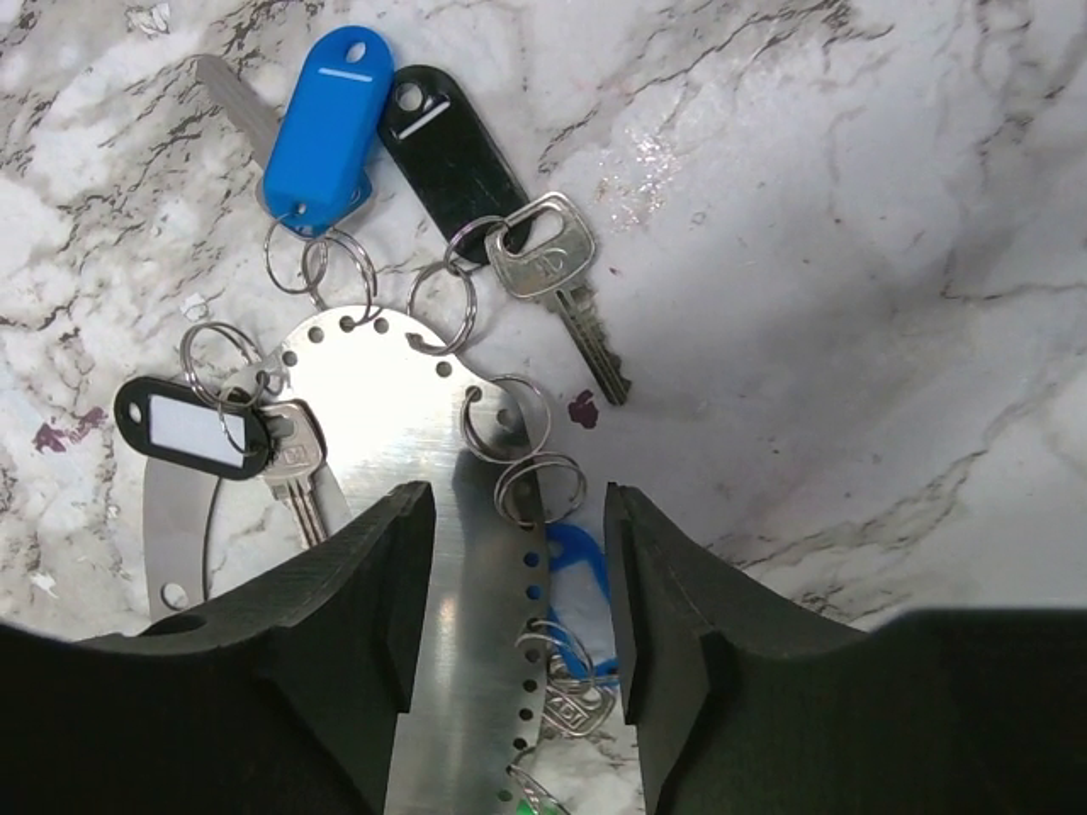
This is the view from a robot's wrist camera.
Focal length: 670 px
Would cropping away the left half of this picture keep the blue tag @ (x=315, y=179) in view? no
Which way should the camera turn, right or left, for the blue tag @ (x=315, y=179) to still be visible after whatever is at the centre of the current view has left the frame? left
